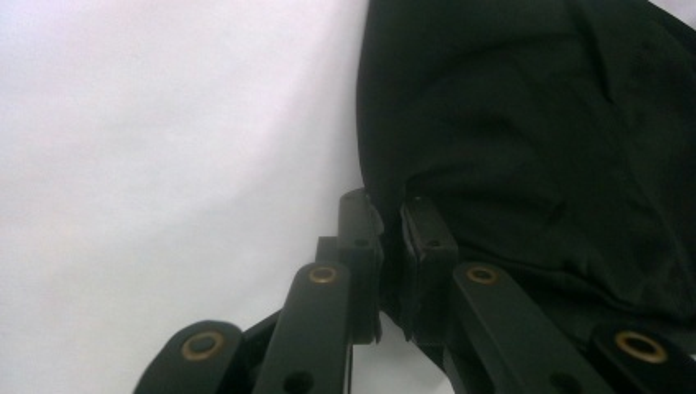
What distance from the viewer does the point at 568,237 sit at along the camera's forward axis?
0.170 meters

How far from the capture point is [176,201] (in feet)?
0.389

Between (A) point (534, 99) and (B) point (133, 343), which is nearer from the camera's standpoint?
(B) point (133, 343)

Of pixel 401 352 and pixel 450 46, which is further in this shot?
pixel 450 46

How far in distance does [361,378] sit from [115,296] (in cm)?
8.2

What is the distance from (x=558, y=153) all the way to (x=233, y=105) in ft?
0.528

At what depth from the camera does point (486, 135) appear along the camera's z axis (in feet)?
0.566

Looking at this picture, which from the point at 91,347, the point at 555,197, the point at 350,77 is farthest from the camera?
the point at 555,197

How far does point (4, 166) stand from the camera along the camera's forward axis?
0.350 feet

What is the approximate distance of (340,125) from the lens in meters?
0.144

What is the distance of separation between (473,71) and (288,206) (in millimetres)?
121

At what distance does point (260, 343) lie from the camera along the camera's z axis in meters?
0.067

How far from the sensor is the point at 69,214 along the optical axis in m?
0.108

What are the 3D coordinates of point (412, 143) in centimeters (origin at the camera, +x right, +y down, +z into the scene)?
(2.7, -2.3, 15.1)

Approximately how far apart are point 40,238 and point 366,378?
4.35 inches

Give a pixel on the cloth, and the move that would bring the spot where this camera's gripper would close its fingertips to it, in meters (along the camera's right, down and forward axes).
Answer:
(527, 123), offset (0.084, -0.046, 0.071)

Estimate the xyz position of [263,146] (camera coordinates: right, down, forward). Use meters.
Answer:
(-0.031, -0.019, 0.133)

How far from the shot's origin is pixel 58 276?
0.103m
